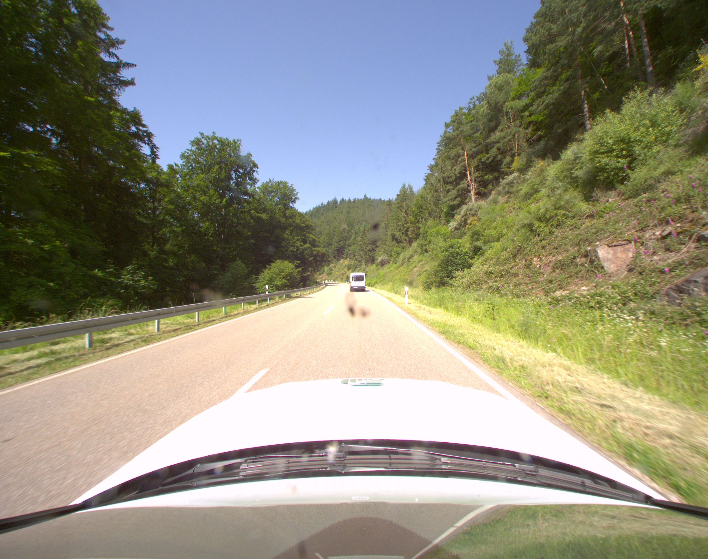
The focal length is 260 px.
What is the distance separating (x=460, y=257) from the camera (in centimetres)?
1991

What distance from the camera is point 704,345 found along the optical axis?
4.11 m

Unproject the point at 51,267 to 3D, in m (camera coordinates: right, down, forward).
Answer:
(-12.81, -0.42, 11.04)

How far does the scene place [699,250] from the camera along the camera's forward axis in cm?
702

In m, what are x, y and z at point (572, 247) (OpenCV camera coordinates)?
(9.75, -1.39, 12.11)

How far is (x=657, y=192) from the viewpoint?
10.1 meters

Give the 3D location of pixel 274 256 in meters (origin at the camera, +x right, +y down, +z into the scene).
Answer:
(-17.63, -4.50, 55.31)

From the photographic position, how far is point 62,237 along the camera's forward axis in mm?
12902

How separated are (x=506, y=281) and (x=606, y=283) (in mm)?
5633

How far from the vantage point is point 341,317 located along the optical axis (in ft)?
36.0

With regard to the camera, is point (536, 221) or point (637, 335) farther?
point (536, 221)

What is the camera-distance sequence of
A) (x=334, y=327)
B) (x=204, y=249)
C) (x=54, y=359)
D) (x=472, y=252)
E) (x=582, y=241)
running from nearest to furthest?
(x=54, y=359)
(x=334, y=327)
(x=582, y=241)
(x=472, y=252)
(x=204, y=249)

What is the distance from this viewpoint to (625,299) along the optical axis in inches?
297

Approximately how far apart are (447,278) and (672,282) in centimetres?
1252

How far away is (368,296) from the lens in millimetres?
23738

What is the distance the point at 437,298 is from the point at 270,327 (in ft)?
32.3

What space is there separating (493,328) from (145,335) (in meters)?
10.2

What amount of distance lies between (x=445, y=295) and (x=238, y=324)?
36.4 feet

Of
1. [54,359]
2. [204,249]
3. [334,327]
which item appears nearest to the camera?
[54,359]

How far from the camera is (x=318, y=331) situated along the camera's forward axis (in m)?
7.97

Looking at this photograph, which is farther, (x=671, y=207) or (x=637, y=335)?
(x=671, y=207)

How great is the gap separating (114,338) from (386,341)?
283 inches

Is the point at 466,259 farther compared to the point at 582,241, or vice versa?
the point at 466,259
